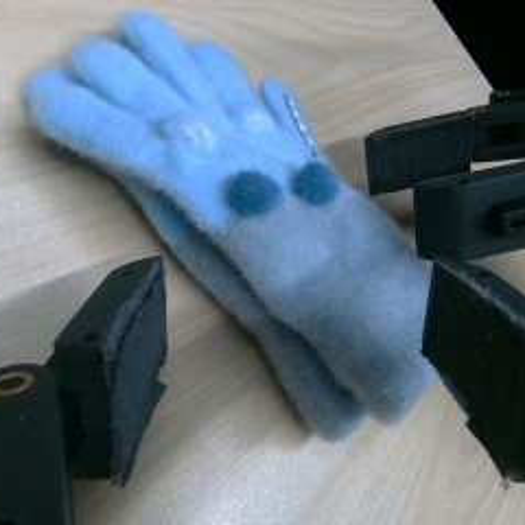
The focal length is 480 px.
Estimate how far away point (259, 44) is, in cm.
20.1
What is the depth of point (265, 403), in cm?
12.7
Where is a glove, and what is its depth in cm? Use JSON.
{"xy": [302, 257], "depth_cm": 12.2}
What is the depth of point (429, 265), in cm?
14.6
